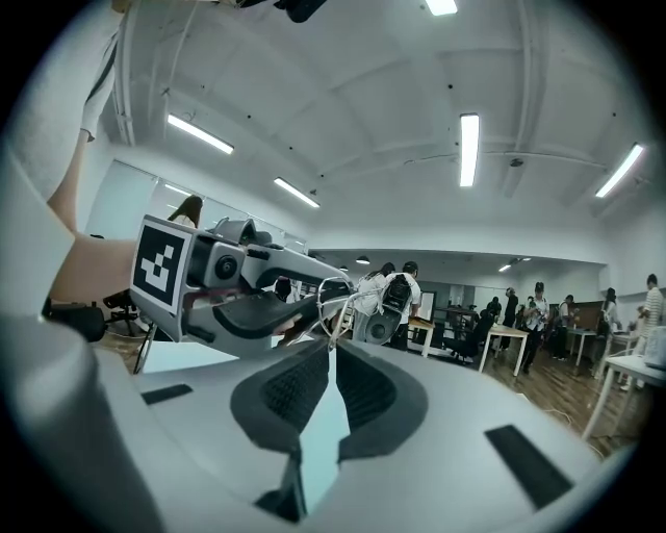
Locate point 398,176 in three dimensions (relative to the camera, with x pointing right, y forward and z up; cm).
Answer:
(155.5, 325.3, 207.5)

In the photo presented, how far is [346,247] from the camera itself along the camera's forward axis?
4.693m

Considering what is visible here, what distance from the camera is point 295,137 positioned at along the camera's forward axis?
2.710 metres

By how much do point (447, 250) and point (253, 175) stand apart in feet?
17.739

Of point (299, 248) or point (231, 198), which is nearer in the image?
point (231, 198)

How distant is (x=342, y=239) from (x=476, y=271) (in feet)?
16.709

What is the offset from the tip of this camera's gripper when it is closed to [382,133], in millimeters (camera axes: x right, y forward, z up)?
(924, 2186, 2430)

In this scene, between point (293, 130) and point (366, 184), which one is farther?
point (366, 184)

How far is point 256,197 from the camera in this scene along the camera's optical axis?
13.844ft

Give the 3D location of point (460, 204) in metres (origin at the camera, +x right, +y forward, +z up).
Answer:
(2.898, 2.833, 1.356)

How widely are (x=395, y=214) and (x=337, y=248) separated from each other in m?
1.992

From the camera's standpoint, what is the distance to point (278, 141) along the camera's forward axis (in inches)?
110.54

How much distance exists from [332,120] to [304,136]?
28.91 inches

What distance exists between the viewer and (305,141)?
2780 millimetres

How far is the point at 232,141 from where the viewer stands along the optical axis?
8.904ft

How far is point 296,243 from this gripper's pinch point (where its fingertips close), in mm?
5595

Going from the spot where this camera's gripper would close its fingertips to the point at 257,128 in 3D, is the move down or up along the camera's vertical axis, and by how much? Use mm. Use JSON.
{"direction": "up", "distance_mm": 2861}

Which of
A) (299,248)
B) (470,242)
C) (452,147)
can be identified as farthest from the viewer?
(299,248)

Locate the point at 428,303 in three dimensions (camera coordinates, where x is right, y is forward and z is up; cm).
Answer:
(139.2, 203.1, -56.2)

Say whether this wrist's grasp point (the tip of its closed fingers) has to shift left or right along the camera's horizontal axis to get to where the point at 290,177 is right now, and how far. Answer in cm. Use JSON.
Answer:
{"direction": "left", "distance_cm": 115.9}

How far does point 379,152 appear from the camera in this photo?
2.750 metres

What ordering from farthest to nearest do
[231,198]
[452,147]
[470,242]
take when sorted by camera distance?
[231,198] > [470,242] > [452,147]

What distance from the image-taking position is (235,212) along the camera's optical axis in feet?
12.664

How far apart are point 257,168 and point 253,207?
1.136m

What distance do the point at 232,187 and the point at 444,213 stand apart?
17.866 feet

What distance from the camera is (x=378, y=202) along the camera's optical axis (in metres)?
4.269

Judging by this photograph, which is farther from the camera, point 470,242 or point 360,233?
point 360,233
